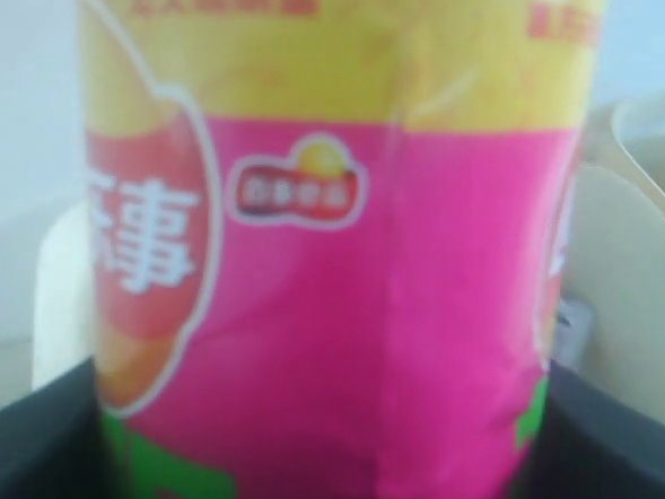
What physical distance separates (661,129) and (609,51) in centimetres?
11.5

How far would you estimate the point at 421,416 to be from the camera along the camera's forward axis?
66 mm

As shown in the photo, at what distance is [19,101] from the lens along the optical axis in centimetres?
27.1

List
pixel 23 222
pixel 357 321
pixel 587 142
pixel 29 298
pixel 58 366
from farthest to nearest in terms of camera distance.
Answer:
pixel 587 142, pixel 29 298, pixel 23 222, pixel 58 366, pixel 357 321

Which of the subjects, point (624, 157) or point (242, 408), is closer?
point (242, 408)

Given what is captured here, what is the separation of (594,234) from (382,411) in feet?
1.346

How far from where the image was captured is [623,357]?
429 millimetres

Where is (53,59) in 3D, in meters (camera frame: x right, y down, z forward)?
(-0.132, -0.090, 0.260)

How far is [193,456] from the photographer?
65mm

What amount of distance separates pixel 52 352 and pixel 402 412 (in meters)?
0.267

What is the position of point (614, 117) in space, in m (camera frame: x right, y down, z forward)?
(0.222, -0.104, 0.443)

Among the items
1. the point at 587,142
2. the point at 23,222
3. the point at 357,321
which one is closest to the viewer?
the point at 357,321

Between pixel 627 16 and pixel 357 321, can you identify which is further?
pixel 627 16

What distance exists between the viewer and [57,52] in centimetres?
25.8

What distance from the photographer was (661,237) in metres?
0.387

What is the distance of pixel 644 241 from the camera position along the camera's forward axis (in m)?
0.398

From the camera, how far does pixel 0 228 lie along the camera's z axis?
330mm

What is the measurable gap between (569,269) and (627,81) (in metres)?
0.150

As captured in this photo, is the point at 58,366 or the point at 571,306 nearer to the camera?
the point at 58,366

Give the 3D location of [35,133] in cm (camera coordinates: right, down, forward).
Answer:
(-15.5, -6.1, 28.9)

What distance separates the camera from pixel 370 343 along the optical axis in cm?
6.4
